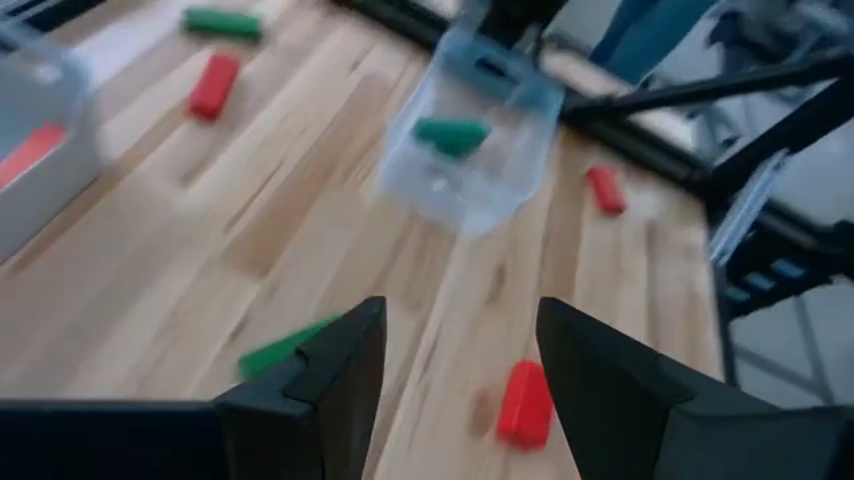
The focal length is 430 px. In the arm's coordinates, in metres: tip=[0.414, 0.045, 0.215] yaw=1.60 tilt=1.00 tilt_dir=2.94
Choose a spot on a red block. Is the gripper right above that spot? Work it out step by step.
Red block: pixel (211, 91)
Spot straight below the gripper: (333, 456)
Error right in the image: about -0.153 m
Error up in the image: about 0.288 m
Image right, in the arm's axes = (cos(yaw), sin(yaw)) = (cos(1.60), sin(1.60)) = (-0.029, 1.000)
Image up, in the arm's axes = (-sin(yaw), cos(yaw)) = (-1.000, -0.029)
Move = error right * image right + error up * image up = -0.153 * (-0.029, 1.000) + 0.288 * (-1.000, -0.029) = (-0.284, -0.161) m
Goal = tip + move = (0.414, 0.045) + (-0.284, -0.161) = (0.130, -0.116) m
Distance to move = sqrt((-0.284)^2 + (-0.161)^2) = 0.326 m
Lined up (within 0.02 m)? 0.326 >= 0.02, so no
